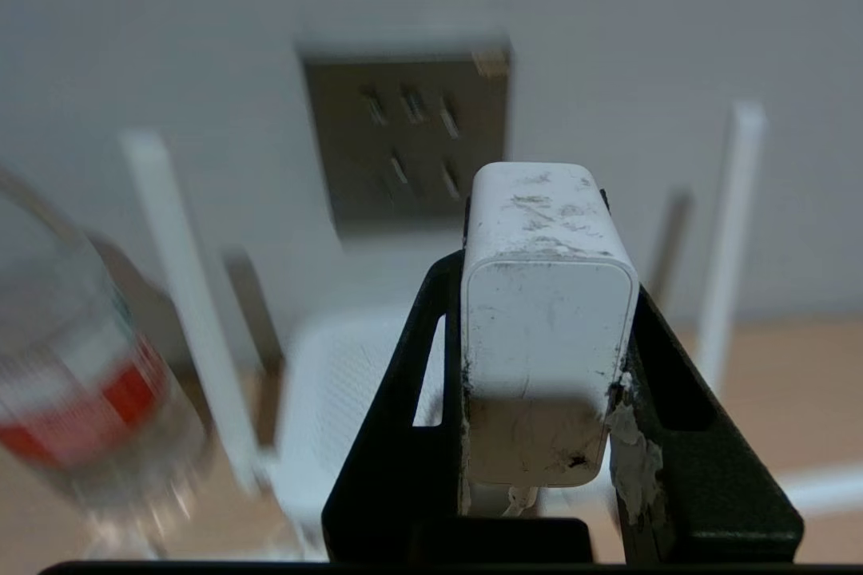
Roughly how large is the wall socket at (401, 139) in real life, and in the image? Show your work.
Actual span: about 8.7 cm
Endpoints: (318, 142), (504, 137)
Span in the image = sqrt((504 - 318)^2 + (142 - 137)^2) = 186 px
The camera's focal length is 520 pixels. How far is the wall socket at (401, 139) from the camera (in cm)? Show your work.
Depth = focal length * actual span / span in the image = 520 * 8.7 / 186 = 24.3 cm
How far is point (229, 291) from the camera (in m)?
0.286
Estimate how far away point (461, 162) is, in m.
0.258
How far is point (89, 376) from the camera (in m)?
0.195
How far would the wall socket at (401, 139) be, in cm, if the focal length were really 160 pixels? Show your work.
Depth = focal length * actual span / span in the image = 160 * 8.7 / 186 = 7.5 cm
